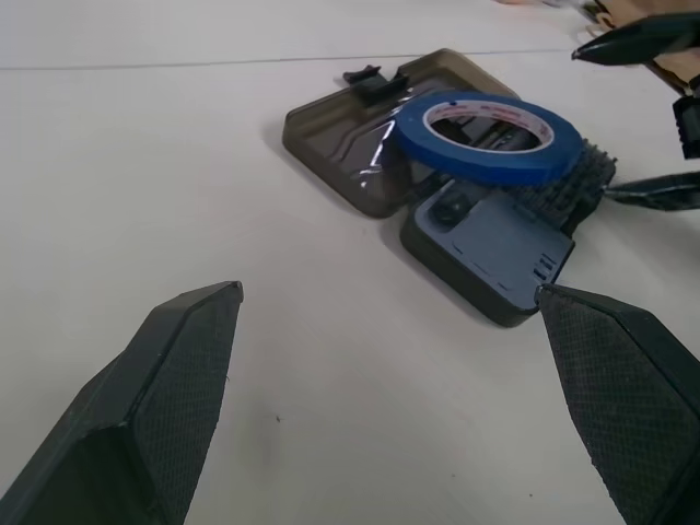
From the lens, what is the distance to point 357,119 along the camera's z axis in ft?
0.88

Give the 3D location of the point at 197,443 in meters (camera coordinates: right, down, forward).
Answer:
(-0.026, 0.031, 0.074)

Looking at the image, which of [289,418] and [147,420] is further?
[289,418]

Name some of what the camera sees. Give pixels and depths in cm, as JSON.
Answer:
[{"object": "open lid", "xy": [361, 136], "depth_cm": 25.8}]

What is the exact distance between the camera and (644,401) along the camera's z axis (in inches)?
2.57

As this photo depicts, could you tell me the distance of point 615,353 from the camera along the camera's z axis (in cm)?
7.3

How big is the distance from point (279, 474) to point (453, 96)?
254 millimetres

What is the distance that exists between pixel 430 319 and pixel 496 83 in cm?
23.6

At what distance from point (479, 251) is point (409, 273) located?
0.04 metres

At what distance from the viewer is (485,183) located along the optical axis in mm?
234

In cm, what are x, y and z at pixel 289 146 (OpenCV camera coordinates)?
(-3.4, -6.6, 24.0)

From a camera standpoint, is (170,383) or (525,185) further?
(525,185)

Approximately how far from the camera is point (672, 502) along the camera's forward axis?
0.199 feet

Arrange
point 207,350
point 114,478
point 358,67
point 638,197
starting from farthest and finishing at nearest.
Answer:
1. point 358,67
2. point 638,197
3. point 207,350
4. point 114,478

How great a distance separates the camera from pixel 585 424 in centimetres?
8.1

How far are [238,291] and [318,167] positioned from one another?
14.6 centimetres

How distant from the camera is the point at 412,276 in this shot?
0.22 metres

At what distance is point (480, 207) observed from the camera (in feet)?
0.77
